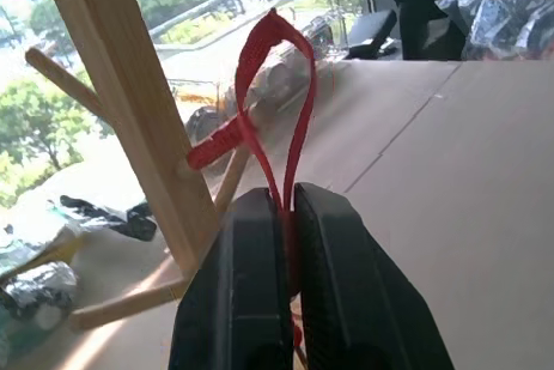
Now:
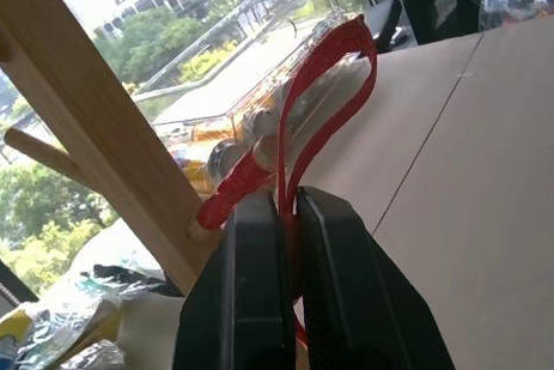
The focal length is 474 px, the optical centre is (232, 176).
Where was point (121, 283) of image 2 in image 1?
[84, 215]
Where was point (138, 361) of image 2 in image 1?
[88, 287]
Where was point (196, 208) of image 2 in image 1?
[186, 152]
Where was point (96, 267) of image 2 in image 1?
[62, 197]
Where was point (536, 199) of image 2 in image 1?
[466, 214]
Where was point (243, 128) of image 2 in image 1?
[226, 99]
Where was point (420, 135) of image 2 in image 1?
[384, 141]
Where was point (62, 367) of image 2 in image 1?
[19, 277]
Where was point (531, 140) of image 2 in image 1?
[476, 165]
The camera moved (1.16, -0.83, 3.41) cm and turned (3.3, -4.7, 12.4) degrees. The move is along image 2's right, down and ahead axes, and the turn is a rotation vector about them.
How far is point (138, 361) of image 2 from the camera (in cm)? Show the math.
In image 1: (88, 287)
Lens distortion: small
Without the rotation = (88, 287) rotated by (-3.3, 4.7, -12.4) degrees = (157, 338)
Shift in y = 338 - 361 = -23 px
Pixels from centre = 338 - 176 = 162 px
Depth = (focal length * move down - pixels from centre * move ahead) / shift = (474 * (-0.83) - 162 * 3.41) / (-23) = (-393.42 - 552.42) / (-23) = -945.84 / (-23) = 41.1 cm
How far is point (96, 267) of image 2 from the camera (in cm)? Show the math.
In image 1: (62, 197)
Lens distortion: small
Without the rotation = (62, 197) rotated by (-3.3, 4.7, -12.4) degrees = (115, 255)
Shift in x = 115 - 96 = 19 px
Pixels from centre = 115 - 232 = -117 px
Depth = (focal length * move right - pixels from centre * move ahead) / shift = (474 * 1.16 - (-117) * 3.41) / 19 = (549.84 - (-398.97)) / 19 = 948.81 / 19 = 49.9 cm
